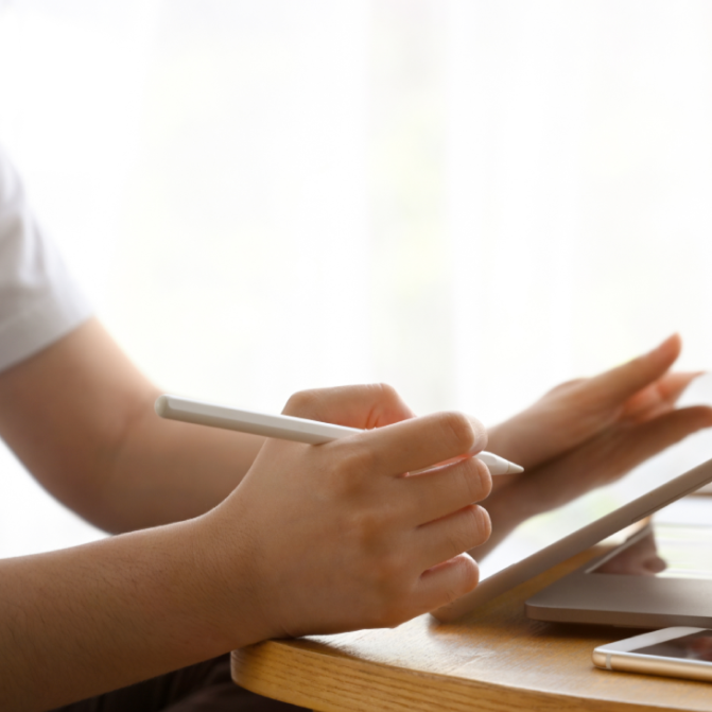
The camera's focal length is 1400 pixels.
What distance is the white stylus at x=281, y=426 from the camera at? -> 50.8 centimeters
What's the range from the camera to pixel x=78, y=437? -> 83.8 centimeters
Ranking pixel x=207, y=453 and the tablet at x=666, y=474 by distance from the camera, which comes out farther? -> pixel x=207, y=453
Need depth of pixel x=139, y=584 from the camera. -> 54.0 centimeters
What's the range from the camera to pixel x=202, y=606? -> 53.6 centimeters
The white stylus at x=281, y=426 from the tablet at x=666, y=474, distance? -> 16.5 centimeters
dist pixel x=207, y=453 to pixel x=202, y=606? -> 27.5 centimeters
Estimate how far pixel x=139, y=584 lies from pixel x=78, y=437 in the physical scene. -> 32.6 centimeters
